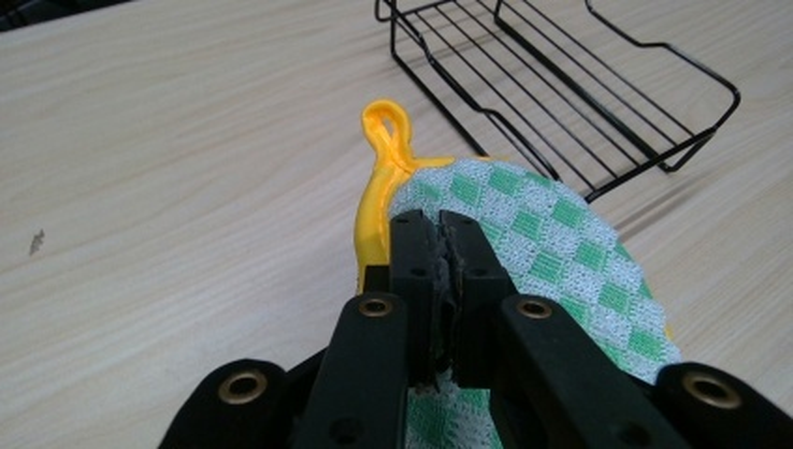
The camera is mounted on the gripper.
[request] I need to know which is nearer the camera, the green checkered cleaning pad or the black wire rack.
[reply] The green checkered cleaning pad.
